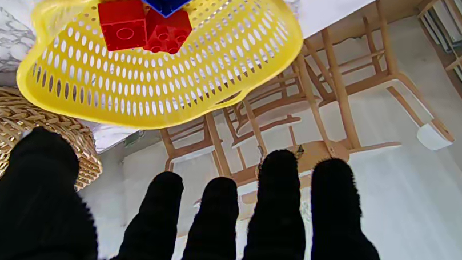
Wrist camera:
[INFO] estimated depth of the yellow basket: 11.1 inches
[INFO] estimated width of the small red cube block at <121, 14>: 1.3 inches
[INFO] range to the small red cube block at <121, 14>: 8.7 inches
